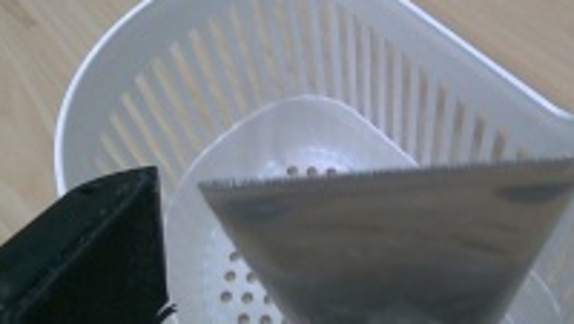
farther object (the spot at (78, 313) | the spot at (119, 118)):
the spot at (119, 118)
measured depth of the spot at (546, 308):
195 millimeters
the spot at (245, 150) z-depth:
262 millimeters
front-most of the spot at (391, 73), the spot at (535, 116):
the spot at (535, 116)
